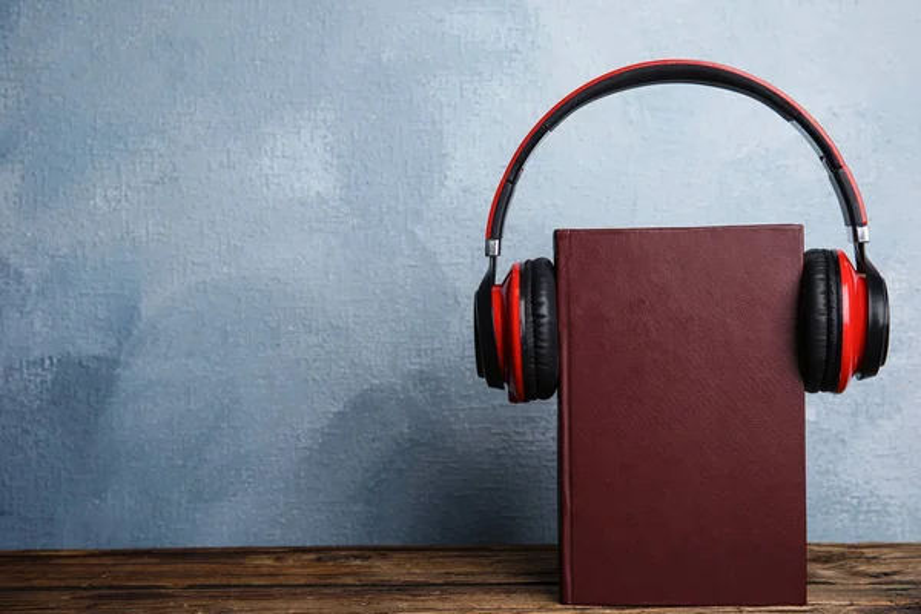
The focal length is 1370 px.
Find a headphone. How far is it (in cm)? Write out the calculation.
Pixel: (823, 278)
Edges: (488, 266), (866, 254)
Size in the image = sqrt((866 - 488)^2 + (266 - 254)^2) = 378 px
Real size ≈ 20.2 cm
Distance from the camera = focal length * real size / size in the image = 1370 * 20.2 / 378 = 73.2 cm
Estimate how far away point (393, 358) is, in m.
0.92
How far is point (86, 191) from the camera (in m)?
0.93
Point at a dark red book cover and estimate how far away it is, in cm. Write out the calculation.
Pixel: (680, 416)
Edges: (677, 229), (683, 604)
Size in the image = sqrt((683 - 677)^2 + (604 - 229)^2) = 375 px
Real size ≈ 20.3 cm
Distance from the camera = focal length * real size / size in the image = 1370 * 20.3 / 375 = 74.2 cm
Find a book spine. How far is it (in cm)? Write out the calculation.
Pixel: (564, 418)
Edges: (561, 231), (567, 602)
Size in the image = sqrt((567 - 561)^2 + (602 - 231)^2) = 371 px
Real size ≈ 20.3 cm
Distance from the camera = focal length * real size / size in the image = 1370 * 20.3 / 371 = 75.0 cm
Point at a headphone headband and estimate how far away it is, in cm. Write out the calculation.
Pixel: (697, 79)
Edges: (531, 131), (829, 137)
Size in the image = sqrt((829 - 531)^2 + (137 - 131)^2) = 298 px
Real size ≈ 16.1 cm
Distance from the camera = focal length * real size / size in the image = 1370 * 16.1 / 298 = 74.0 cm
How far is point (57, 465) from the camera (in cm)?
92.3
